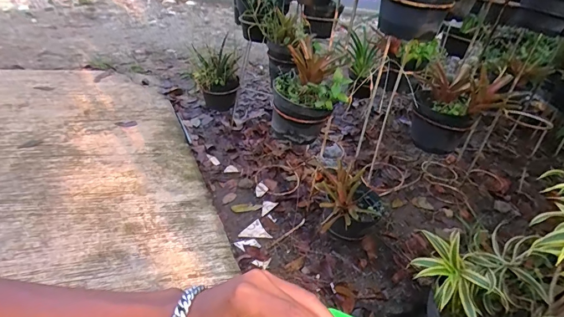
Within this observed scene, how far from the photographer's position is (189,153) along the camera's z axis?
1.275 metres

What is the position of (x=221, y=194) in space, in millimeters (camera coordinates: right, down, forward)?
(-198, 117, 1184)

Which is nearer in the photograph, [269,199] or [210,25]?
[269,199]

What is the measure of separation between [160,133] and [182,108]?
0.251 m

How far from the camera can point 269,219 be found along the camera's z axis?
1110 millimetres

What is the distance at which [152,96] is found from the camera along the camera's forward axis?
59.69 inches

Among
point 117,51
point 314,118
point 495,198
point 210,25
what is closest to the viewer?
point 314,118

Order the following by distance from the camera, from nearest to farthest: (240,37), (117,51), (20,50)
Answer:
(20,50), (117,51), (240,37)

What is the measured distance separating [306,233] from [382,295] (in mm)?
265

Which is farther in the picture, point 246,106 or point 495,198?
point 246,106

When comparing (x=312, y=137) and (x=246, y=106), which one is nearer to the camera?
(x=312, y=137)

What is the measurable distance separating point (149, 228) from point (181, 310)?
2.287 ft

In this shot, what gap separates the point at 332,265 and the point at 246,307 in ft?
2.561

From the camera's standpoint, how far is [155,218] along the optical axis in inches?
38.69

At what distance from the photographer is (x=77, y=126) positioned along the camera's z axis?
1239mm

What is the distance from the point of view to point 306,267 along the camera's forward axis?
3.276 ft

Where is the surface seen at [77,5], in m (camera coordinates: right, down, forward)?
(-1.129, -0.844, 2.007)

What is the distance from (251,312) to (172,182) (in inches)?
35.73

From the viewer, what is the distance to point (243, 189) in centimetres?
121.3

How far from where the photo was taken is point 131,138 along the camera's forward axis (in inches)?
49.52

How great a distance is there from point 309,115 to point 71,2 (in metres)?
1.825

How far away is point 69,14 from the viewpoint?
186.7cm

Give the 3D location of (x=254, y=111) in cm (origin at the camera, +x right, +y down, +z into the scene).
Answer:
(-12.5, -21.6, 165.5)
